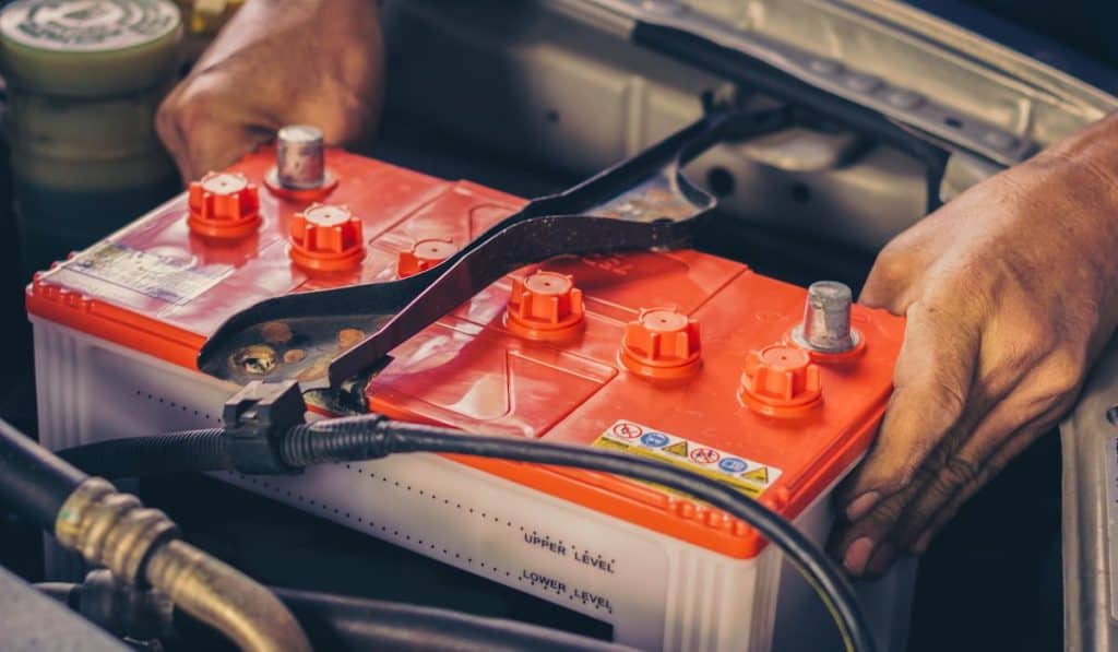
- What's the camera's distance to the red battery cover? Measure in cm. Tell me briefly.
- Approximately 80.0 cm.
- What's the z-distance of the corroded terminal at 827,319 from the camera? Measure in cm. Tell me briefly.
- I'd say 81.3 cm.
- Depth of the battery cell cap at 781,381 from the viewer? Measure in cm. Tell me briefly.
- Around 78.0 cm.
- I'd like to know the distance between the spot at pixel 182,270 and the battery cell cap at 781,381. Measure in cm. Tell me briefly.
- Straight line: 22.3 cm.
